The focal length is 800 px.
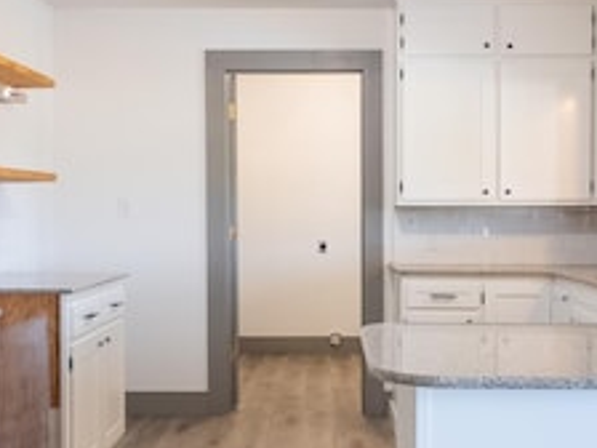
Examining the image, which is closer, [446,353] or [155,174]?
[446,353]

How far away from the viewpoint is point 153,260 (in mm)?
4761

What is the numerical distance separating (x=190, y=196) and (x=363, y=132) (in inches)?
42.7

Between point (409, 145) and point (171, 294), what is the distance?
1.64 meters

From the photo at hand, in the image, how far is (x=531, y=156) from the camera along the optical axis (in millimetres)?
4426

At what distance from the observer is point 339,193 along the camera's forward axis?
6929 millimetres

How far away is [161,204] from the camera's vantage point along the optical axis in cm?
477

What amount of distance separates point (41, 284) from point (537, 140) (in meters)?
2.70

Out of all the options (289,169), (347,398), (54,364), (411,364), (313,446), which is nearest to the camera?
(411,364)

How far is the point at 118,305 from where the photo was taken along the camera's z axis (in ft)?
13.5

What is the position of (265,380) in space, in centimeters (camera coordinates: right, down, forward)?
(-24, 116, 592)

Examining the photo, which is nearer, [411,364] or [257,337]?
[411,364]

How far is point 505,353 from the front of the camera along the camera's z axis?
1.64 metres

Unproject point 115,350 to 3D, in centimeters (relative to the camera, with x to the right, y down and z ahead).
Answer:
(-91, 64, 403)

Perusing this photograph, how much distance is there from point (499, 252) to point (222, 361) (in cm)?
176

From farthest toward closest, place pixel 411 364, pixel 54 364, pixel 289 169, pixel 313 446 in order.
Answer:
pixel 289 169 → pixel 313 446 → pixel 54 364 → pixel 411 364

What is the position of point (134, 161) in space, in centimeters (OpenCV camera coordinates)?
(-96, -36, 477)

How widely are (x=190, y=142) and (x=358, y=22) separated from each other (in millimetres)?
1208

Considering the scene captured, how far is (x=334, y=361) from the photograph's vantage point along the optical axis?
6.62 meters

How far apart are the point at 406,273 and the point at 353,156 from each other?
2.91 m

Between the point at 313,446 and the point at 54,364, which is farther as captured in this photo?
the point at 313,446

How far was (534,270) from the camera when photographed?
4196 mm

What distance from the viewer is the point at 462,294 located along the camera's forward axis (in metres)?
4.13
